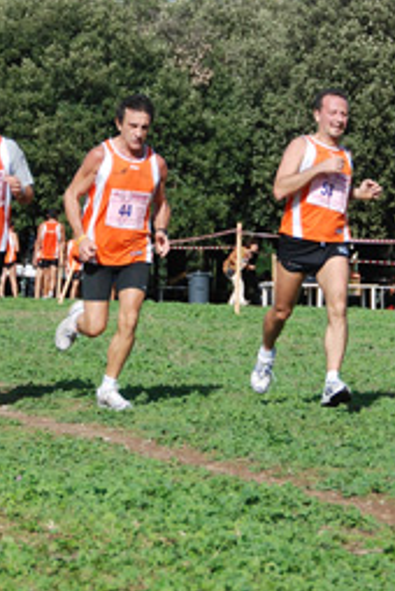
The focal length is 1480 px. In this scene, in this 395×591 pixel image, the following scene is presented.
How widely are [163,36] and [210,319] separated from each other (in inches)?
1310

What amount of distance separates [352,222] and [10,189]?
3624cm

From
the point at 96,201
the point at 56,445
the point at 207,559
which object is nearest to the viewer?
the point at 207,559

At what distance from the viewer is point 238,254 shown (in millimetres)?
30149

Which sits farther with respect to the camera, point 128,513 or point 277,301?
point 277,301

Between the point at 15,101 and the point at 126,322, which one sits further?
the point at 15,101

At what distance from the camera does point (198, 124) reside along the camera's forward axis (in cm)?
5237

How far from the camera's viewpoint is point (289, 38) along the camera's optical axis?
5181cm

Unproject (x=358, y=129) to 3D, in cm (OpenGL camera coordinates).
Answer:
(534, 550, -4881)

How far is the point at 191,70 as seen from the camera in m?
56.3

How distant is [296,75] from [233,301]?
20381 millimetres

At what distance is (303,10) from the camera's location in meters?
51.0

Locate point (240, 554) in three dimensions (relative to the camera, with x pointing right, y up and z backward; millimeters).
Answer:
(189, -1146, -6631)

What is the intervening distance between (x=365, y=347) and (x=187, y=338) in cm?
265

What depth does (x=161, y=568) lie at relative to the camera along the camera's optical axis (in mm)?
6418

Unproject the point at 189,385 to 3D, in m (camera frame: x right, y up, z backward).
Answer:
(-0.08, -0.86, -14.38)

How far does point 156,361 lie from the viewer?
669 inches

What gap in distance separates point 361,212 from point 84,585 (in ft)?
140

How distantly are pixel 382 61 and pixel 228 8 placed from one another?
1324 cm

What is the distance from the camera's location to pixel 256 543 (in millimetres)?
6876

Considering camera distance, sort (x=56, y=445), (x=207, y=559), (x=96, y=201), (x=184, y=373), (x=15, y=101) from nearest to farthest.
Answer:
(x=207, y=559) < (x=56, y=445) < (x=96, y=201) < (x=184, y=373) < (x=15, y=101)

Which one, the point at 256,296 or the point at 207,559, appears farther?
the point at 256,296

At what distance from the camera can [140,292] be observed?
1222 centimetres
